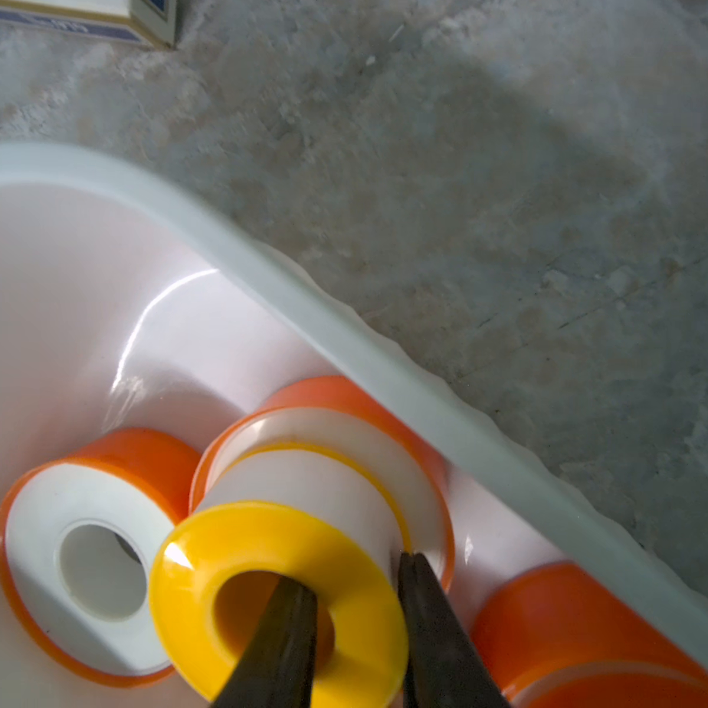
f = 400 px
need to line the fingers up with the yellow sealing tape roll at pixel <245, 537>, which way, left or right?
left
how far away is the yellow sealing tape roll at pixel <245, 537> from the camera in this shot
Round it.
7 cm
